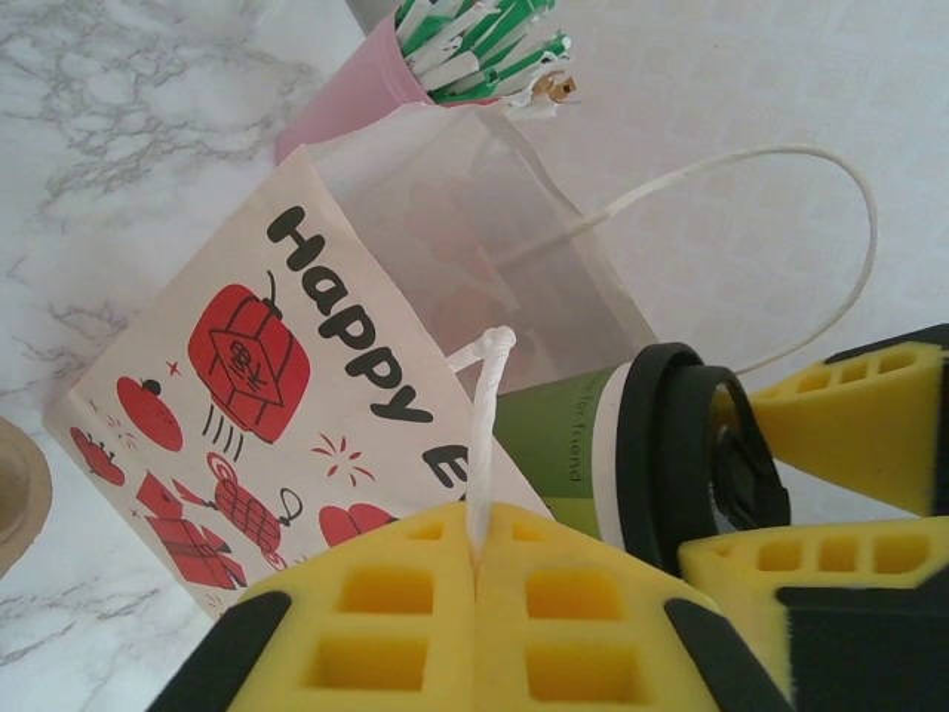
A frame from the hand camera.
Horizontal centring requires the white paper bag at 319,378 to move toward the right.
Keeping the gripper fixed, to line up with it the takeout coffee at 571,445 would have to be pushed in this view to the left.
